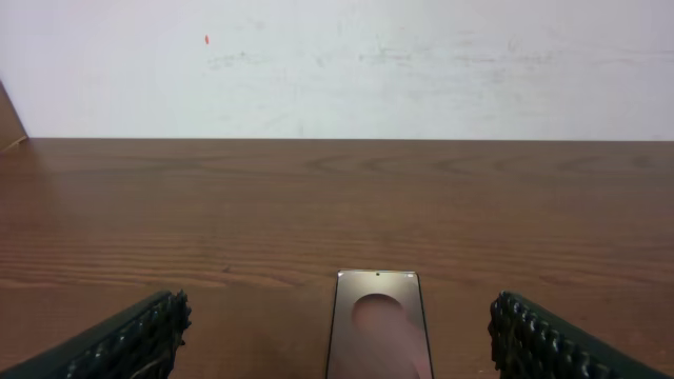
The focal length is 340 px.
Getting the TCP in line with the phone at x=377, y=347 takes 1 inch to the right and 6 inches down.
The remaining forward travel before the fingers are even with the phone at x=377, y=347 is 4 inches.
